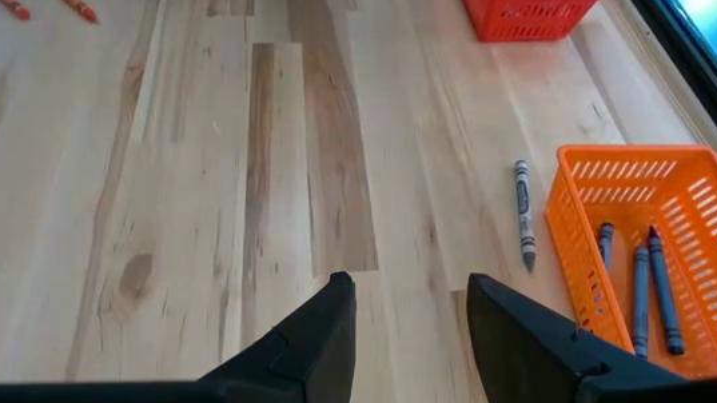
**Sweeping your eyes left to right across the picture, which one do you see second, the grey crayon located at (522, 179) or the blue crayon located at (656, 248)?**
The blue crayon.

**Which edge of the photo, right or left, is the orange basket located at (629, 186) nearer to?**
Right.

**Starting from the centre of the picture, which direction leads toward the blue crayon located at (656, 248), left or right?**
Right.

**To blur out the part of the orange basket located at (629, 186) for privacy, which half of the image can stay sharp, right or left?**
Left.

**Is 'go left' good advice for getting the gripper to the grey crayon located at (522, 179), judging by the camera view?**
No.

